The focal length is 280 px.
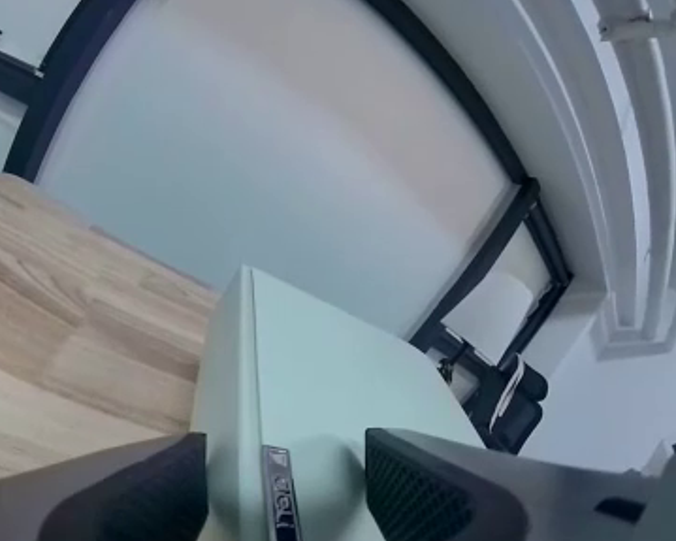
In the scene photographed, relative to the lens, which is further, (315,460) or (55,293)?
(55,293)

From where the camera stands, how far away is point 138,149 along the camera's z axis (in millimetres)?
650

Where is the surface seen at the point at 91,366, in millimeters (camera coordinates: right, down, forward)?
(-203, 78, 174)

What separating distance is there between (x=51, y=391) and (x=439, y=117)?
1.233 metres

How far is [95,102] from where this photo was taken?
0.555 metres

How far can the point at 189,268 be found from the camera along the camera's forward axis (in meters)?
0.814

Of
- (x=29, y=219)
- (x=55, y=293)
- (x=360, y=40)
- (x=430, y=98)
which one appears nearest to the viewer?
(x=55, y=293)

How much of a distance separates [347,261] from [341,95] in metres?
0.552

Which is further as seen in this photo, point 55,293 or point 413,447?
point 55,293

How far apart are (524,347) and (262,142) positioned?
6.095 ft

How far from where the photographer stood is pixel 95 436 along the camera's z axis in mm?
130

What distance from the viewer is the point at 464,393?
5.400 ft

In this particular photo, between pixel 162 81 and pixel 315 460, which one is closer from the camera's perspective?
pixel 315 460

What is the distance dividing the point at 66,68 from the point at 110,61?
0.414 feet

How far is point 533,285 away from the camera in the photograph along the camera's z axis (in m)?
1.582

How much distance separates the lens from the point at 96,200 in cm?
63.6

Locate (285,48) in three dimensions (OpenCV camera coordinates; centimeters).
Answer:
(-12.8, -65.9, 72.6)

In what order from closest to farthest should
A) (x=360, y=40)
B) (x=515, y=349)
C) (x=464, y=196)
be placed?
(x=360, y=40) < (x=464, y=196) < (x=515, y=349)

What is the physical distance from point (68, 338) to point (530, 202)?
1.569 meters

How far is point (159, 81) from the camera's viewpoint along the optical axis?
61.7cm

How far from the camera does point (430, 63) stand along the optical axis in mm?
903

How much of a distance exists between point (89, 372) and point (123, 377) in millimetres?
31

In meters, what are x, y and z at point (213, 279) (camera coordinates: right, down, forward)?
(-0.398, 0.026, 0.858)
